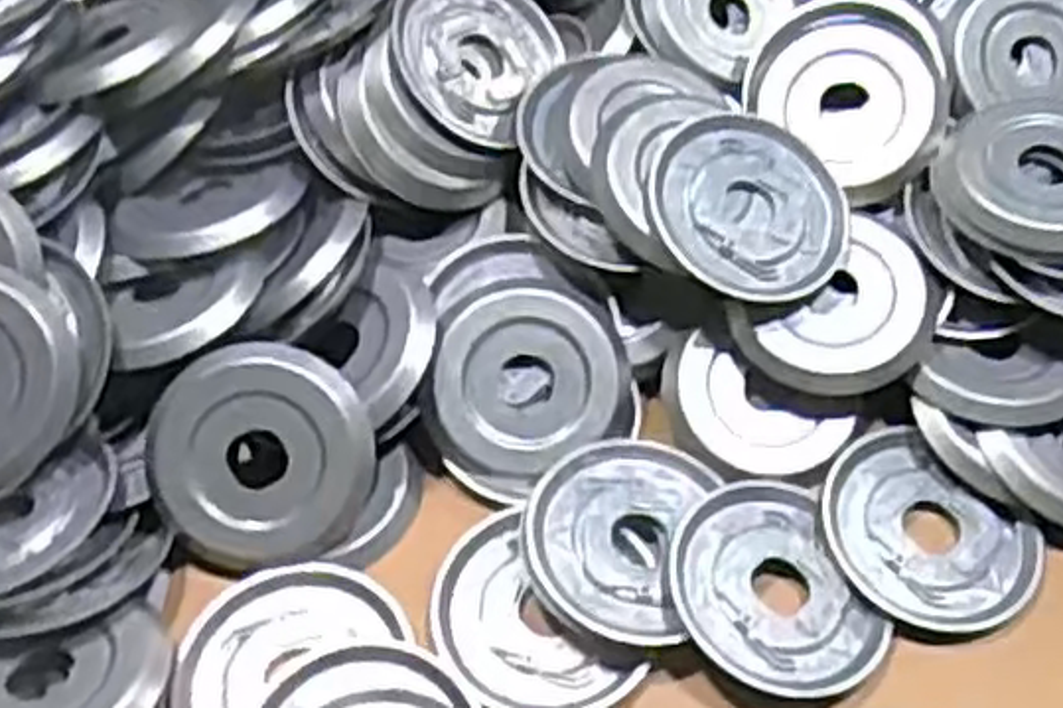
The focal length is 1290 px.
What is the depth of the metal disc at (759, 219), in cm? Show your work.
Edge pixels: (647, 208), (849, 208)
Real size ≈ 8.4 cm
Apparent size = 849 − 647 = 202 px
Distance from the camera = focal length × real size ÷ apparent size = 1290 × 8.4 ÷ 202 = 53.6 cm
